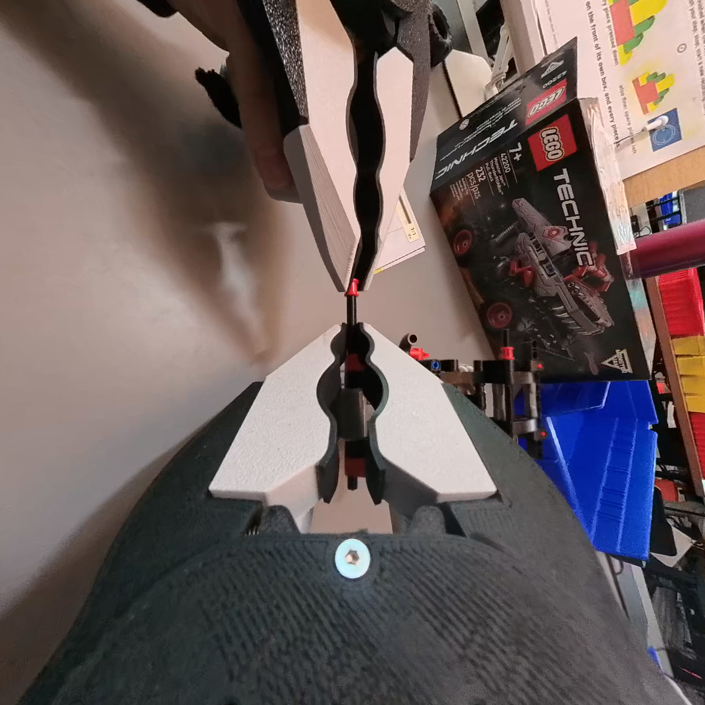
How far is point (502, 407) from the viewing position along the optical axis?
0.193m

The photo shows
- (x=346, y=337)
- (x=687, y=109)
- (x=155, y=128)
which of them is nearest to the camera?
(x=346, y=337)

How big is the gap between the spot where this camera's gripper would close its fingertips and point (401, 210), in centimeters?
20.4

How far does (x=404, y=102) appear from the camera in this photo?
0.133 meters

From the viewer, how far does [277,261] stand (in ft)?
0.683

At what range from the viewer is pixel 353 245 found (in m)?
0.128

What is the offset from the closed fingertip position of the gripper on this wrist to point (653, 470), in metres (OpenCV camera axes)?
(0.449, 0.191, 0.290)

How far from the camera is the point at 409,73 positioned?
5.22 inches

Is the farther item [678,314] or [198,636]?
[678,314]

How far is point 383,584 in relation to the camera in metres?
0.047

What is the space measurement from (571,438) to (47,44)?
0.720m

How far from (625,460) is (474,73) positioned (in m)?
0.639

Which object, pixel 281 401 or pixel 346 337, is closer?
pixel 281 401

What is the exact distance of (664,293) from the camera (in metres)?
1.273

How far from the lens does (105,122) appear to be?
15.4cm

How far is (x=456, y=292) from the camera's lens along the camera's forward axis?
0.350 meters

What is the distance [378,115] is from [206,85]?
11.5 centimetres

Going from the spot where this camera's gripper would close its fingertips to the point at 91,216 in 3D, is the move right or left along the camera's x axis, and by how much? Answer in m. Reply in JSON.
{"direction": "left", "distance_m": 0.129}

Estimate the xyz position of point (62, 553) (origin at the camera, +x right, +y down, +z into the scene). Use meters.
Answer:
(-0.125, 0.086, 0.127)

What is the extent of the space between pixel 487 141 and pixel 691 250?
0.329 meters

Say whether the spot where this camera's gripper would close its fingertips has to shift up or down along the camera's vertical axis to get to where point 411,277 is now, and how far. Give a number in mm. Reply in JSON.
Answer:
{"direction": "up", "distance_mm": 61}

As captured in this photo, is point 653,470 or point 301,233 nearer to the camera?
point 301,233

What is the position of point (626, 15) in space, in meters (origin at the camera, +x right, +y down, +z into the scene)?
(0.265, -0.327, 0.286)

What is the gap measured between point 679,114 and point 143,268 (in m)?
0.501

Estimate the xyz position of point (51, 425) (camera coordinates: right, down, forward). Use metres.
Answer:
(-0.132, 0.032, 0.130)

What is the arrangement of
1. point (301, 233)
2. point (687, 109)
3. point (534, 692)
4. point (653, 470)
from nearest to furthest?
point (534, 692)
point (301, 233)
point (687, 109)
point (653, 470)
